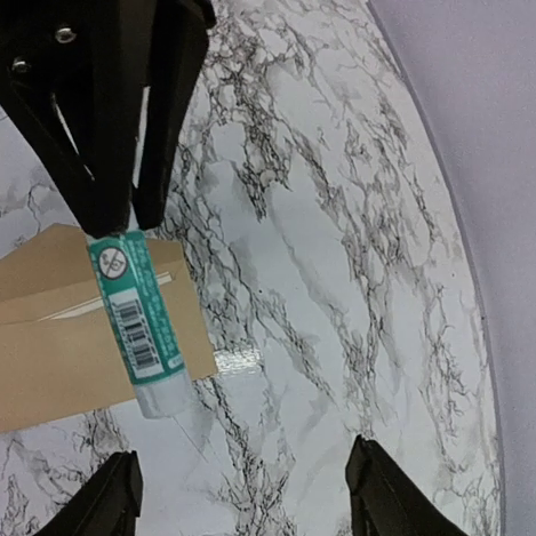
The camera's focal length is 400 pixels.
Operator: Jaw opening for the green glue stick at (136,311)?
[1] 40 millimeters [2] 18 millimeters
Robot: [2]
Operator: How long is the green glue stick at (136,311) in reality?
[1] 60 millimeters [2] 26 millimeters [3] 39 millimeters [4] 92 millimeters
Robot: [1]
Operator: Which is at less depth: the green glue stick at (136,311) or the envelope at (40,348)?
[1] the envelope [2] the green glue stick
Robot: [2]
